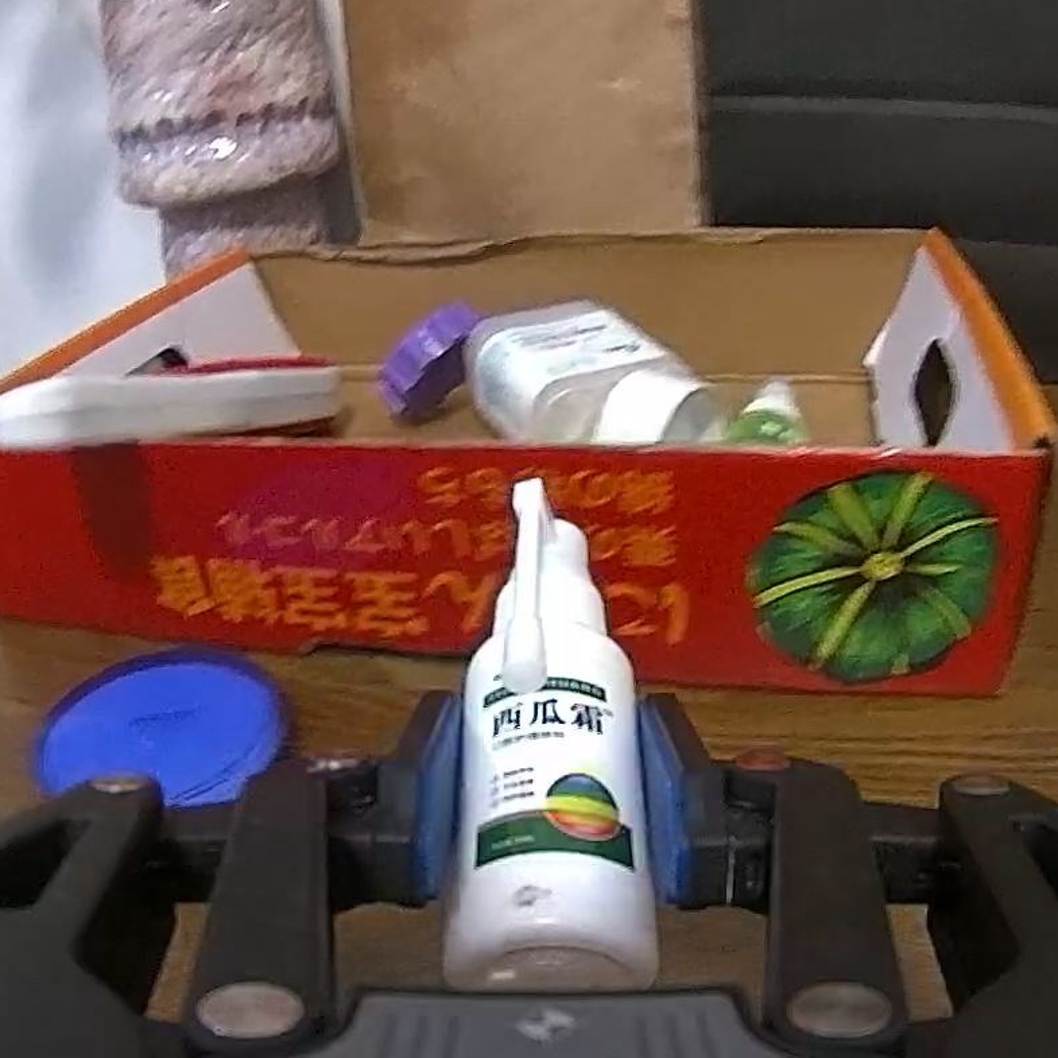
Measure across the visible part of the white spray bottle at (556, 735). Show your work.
Real size ~ 2.3 cm
Endpoints: (461, 737), (639, 734)
Apparent size = sqrt((639 - 461)**2 + (737 - 734)**2) = 178 px
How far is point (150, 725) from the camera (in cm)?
22.9
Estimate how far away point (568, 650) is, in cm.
13.7
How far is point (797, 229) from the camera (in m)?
0.427
